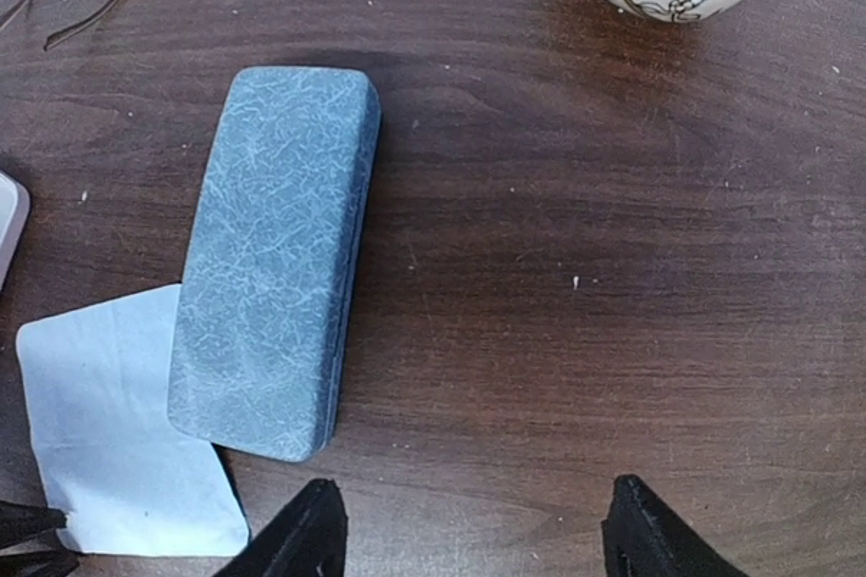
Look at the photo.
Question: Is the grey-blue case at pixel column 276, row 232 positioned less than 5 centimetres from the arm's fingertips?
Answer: Nope.

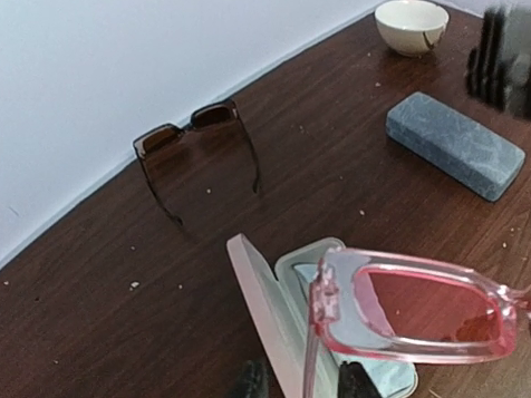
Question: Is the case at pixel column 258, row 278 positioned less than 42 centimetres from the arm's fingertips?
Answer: Yep.

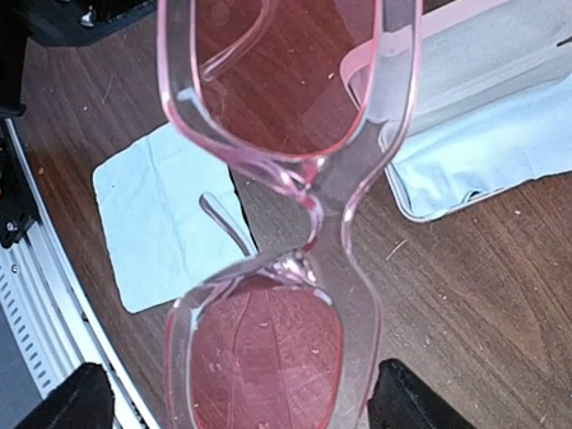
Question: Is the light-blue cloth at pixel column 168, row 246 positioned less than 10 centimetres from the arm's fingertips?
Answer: Nope.

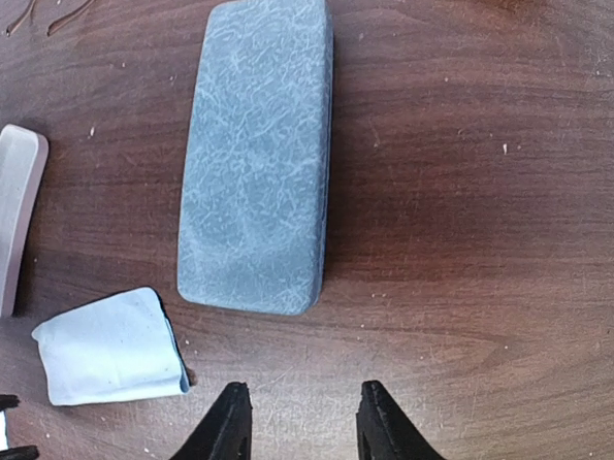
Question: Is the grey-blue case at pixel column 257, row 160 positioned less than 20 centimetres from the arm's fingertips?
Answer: Yep.

